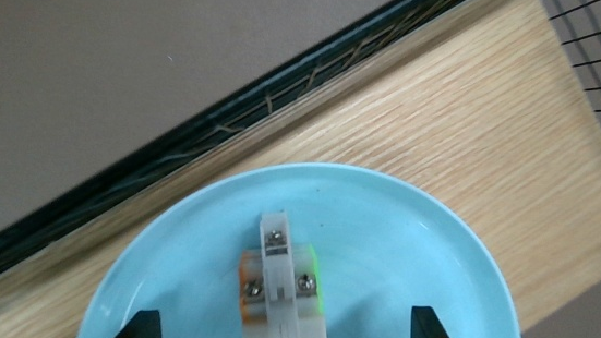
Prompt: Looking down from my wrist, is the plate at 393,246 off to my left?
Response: No.

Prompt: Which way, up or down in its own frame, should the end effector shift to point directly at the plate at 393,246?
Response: Up.

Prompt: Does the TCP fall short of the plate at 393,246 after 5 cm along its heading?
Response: No.

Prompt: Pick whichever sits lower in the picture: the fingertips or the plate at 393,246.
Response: The fingertips.

